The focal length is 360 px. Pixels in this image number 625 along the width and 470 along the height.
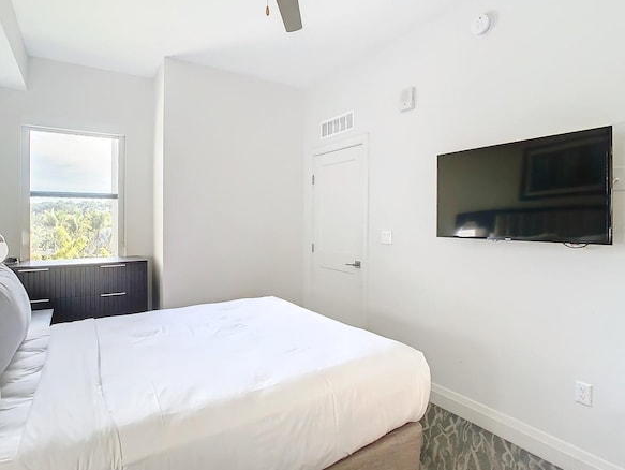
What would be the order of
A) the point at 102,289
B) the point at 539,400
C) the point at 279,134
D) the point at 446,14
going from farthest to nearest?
the point at 279,134 → the point at 102,289 → the point at 446,14 → the point at 539,400

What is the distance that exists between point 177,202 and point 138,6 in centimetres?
159

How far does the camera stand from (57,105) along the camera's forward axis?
3336mm

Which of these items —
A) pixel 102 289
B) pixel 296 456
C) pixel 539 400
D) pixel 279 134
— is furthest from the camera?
pixel 279 134

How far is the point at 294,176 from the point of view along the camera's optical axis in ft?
13.3

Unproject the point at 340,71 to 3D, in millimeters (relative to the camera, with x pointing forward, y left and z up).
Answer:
(3506, -273, 1620)

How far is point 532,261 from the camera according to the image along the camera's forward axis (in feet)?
6.90

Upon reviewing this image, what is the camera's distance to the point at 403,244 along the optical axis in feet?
9.49

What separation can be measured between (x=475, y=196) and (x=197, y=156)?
2.54 m

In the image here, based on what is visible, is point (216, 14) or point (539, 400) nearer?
point (539, 400)

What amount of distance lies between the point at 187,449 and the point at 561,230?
1940 mm

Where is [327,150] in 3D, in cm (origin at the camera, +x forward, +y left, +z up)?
(369, -15, 88)

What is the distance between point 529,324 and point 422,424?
95 centimetres

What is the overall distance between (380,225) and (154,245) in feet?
7.59

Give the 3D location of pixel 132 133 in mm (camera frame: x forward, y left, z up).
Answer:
(3702, 1895, 1066)

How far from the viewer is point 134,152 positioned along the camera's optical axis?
3.72m

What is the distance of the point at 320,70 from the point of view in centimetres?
354

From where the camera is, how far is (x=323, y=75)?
12.0ft

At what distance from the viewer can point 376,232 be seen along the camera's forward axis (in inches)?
123

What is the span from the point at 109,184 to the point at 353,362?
3.28 meters

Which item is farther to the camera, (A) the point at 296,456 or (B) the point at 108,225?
(B) the point at 108,225

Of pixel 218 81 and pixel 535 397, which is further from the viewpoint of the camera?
pixel 218 81

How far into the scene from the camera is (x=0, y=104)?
10.2 ft
